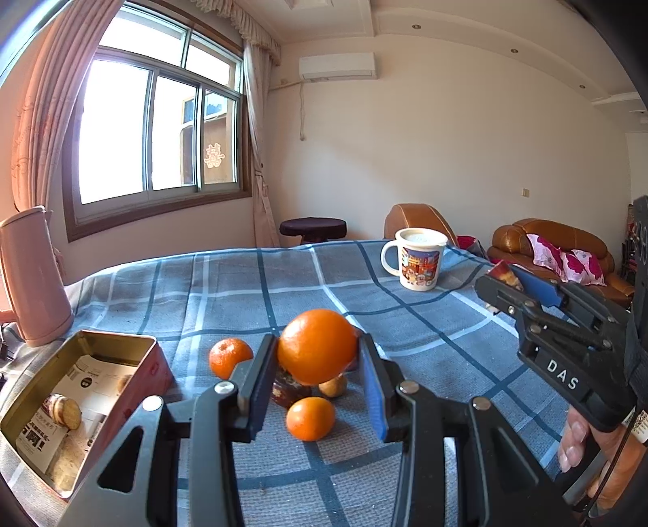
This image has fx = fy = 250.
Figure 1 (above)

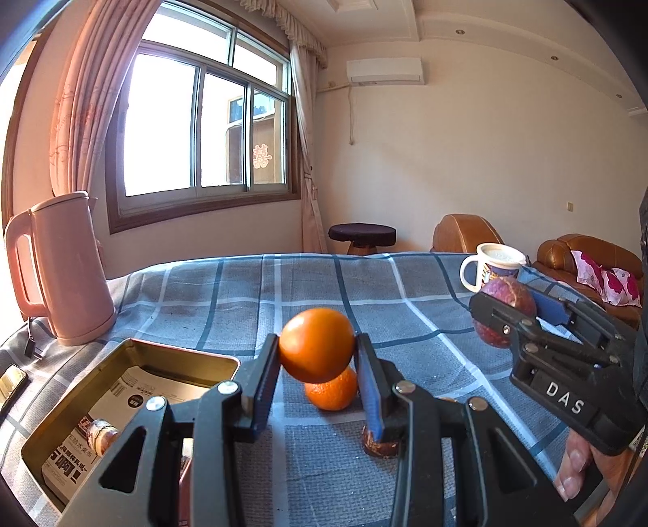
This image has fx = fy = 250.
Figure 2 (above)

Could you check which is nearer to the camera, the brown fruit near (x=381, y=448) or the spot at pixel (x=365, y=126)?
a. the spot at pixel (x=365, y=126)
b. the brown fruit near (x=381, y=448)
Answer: b
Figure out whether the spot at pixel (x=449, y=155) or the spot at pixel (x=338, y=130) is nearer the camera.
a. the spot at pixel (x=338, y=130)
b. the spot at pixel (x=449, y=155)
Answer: b
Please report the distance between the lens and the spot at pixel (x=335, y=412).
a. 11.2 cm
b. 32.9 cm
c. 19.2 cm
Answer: c
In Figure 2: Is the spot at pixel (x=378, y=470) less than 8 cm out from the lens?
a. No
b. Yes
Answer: a
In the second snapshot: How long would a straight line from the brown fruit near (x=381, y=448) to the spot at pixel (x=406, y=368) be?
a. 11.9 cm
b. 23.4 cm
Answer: a
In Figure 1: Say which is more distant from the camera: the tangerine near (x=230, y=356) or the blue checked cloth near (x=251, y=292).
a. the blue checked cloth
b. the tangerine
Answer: a
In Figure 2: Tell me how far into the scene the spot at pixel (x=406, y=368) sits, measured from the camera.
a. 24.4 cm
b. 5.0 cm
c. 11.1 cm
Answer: a
